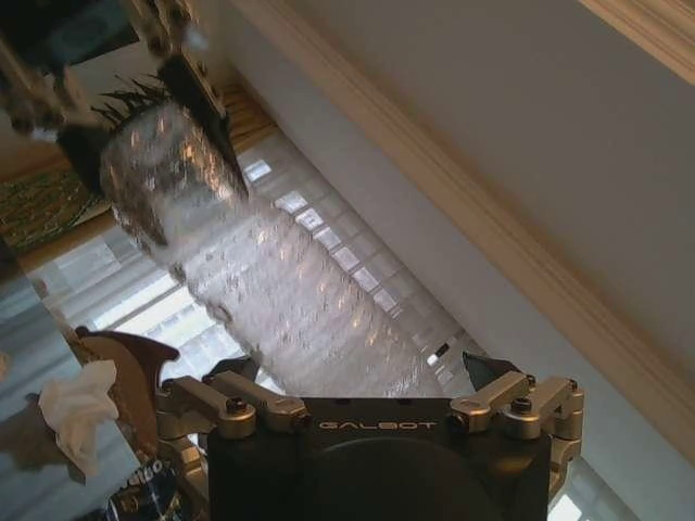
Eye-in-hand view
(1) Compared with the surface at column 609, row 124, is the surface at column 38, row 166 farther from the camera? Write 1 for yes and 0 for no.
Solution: 1
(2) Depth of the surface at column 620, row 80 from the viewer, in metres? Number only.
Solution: 1.38
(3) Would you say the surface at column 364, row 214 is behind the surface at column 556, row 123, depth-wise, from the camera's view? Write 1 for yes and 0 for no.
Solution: 1
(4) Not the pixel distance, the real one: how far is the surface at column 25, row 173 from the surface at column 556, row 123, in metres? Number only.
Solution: 2.99
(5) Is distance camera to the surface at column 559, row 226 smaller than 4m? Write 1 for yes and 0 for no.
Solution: 1
